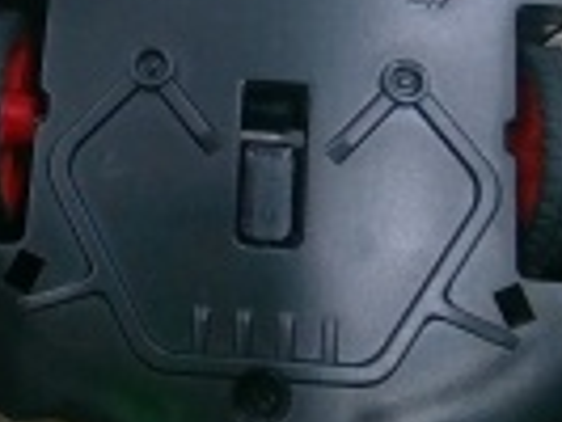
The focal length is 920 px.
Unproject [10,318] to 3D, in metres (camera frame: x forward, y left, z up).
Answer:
(0.080, 0.024, -0.009)

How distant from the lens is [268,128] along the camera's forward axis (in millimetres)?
84

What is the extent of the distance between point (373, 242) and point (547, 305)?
1.6 cm

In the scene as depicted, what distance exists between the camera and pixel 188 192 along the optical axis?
3.22 inches

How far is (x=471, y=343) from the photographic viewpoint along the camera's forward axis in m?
0.08

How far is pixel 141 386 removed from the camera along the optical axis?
79 millimetres

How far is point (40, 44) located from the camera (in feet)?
0.29

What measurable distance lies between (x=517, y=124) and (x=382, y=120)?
13mm

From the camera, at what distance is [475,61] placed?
0.09 metres

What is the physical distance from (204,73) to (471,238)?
0.091 feet

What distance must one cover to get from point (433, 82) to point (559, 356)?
0.03 meters

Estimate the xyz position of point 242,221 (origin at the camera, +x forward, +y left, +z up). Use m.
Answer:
(0.082, 0.004, -0.001)

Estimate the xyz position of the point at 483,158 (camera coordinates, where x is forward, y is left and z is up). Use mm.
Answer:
(85, -18, 5)

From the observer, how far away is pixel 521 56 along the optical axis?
0.290 feet

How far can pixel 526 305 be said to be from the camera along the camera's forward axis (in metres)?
0.08

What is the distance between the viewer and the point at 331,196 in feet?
0.27

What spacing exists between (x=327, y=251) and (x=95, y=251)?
0.02 metres
